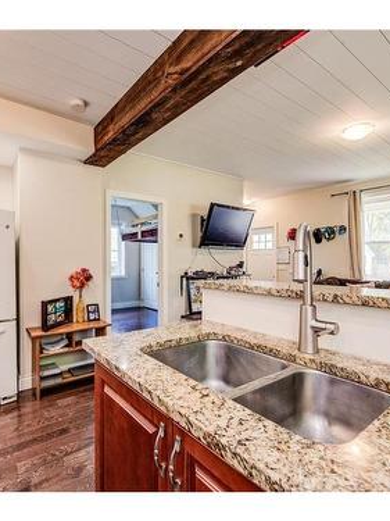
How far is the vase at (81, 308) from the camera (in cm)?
293.2
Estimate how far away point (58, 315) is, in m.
2.756
